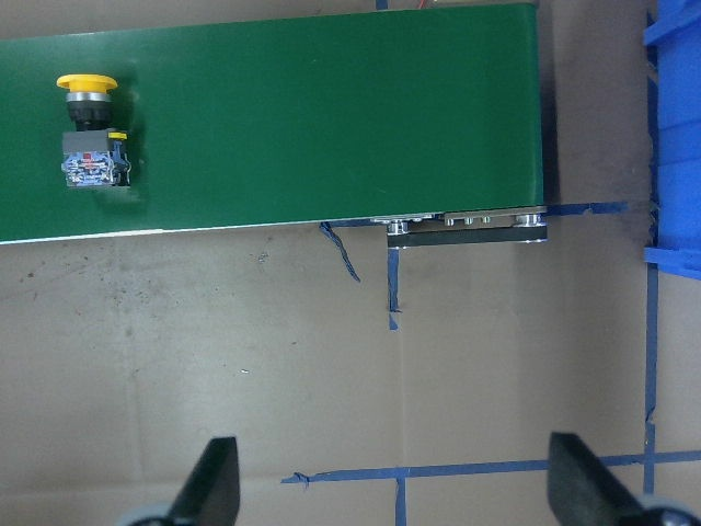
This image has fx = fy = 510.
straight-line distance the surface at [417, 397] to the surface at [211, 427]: 195 mm
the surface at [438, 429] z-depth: 479 mm
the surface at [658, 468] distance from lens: 486 mm
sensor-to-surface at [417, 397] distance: 476 mm
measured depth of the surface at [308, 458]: 481 mm
